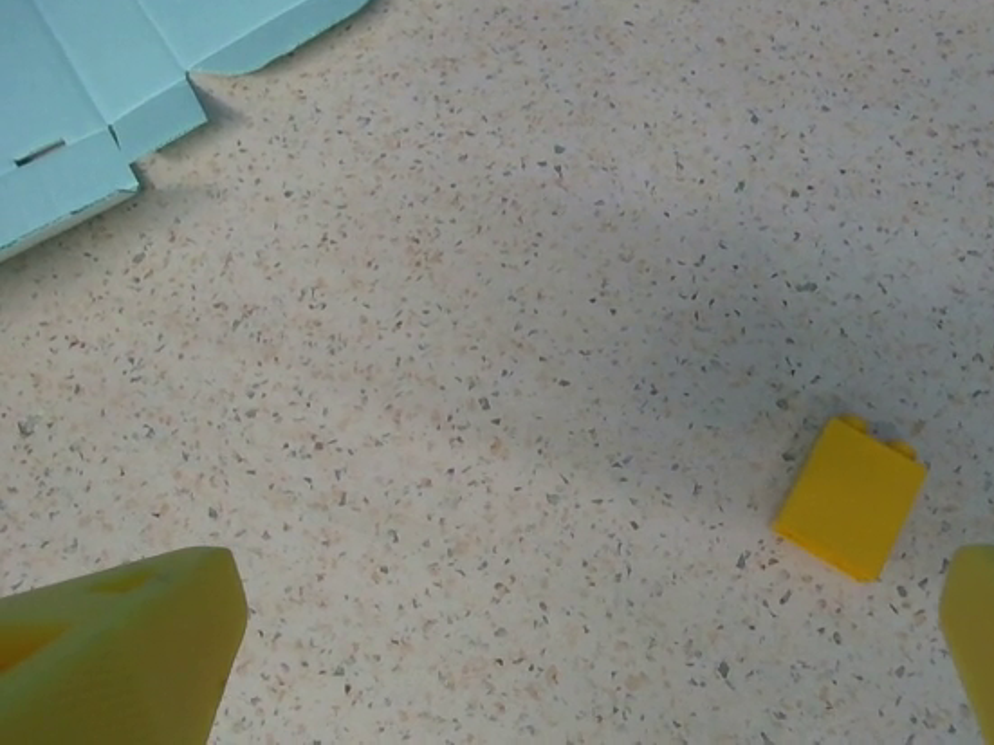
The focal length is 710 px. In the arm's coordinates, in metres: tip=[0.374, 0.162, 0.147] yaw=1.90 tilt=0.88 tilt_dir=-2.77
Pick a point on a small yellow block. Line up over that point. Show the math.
Small yellow block: at (850, 495)
Going straight down, the gripper lands at: (615, 611)
Offset right in the picture ≈ 0.071 m
Offset up in the picture ≈ 0.031 m
Picture right, in the arm's axes = (cos(yaw), sin(yaw)) = (cos(1.90), sin(1.90)) = (-0.323, 0.946)
Picture up, in the arm's axes = (-sin(yaw), cos(yaw)) = (-0.946, -0.323)
Move = offset right · picture right + offset up · picture up = 0.071 · (-0.323, 0.946) + 0.031 · (-0.946, -0.323) = (-0.052, 0.057) m
Goal = tip + move = (0.374, 0.162) + (-0.052, 0.057) = (0.322, 0.219) m
Distance to move = √((-0.052)² + 0.057²) = 0.077 m
Lined up before moving (within 0.02 m)? 0.077 ≥ 0.02, so no
